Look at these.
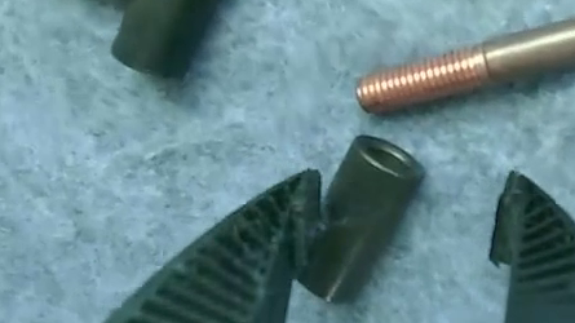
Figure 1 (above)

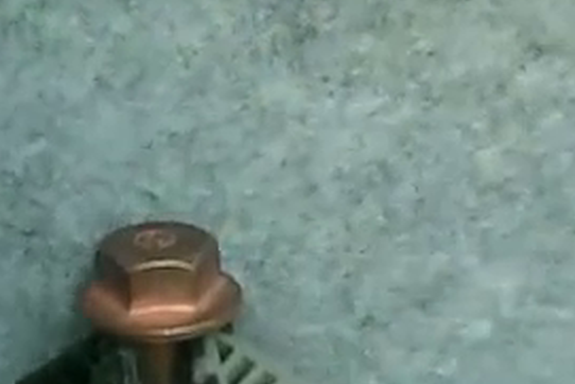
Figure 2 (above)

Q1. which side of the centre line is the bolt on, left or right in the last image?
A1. left

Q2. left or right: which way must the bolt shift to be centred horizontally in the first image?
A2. left

